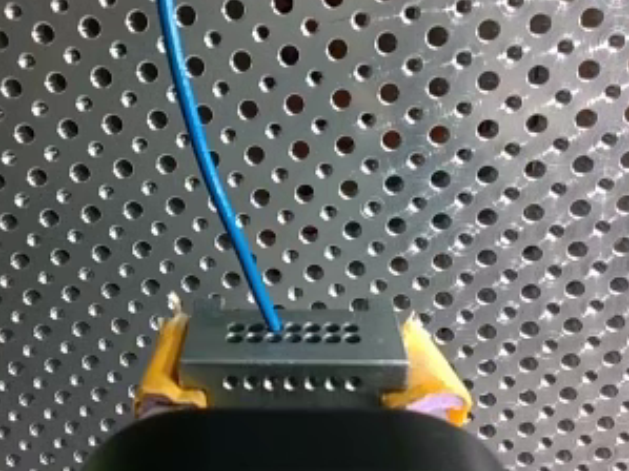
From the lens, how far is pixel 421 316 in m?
0.32

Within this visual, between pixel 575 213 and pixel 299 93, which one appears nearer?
pixel 299 93

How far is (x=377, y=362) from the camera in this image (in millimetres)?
109

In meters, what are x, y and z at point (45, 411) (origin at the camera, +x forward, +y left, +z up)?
(0.335, 0.146, -0.095)

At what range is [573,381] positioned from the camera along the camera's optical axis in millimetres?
324

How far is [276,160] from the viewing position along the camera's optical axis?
0.28 metres

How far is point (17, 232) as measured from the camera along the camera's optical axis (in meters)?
0.29

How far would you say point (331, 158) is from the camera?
28.0 cm

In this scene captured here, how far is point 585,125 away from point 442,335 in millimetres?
117

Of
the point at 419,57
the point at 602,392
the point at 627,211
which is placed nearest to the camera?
the point at 419,57

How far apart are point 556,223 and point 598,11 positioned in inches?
3.52

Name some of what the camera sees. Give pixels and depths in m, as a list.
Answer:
- perforated table (520, 192): 0.286 m

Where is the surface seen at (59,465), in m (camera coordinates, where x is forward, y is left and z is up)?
(0.349, 0.143, -0.130)

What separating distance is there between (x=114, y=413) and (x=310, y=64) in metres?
0.21

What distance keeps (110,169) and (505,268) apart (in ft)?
0.61

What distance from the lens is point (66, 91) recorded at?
0.886 ft

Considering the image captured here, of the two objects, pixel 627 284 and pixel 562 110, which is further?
pixel 627 284

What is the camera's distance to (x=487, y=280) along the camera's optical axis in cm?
30.2
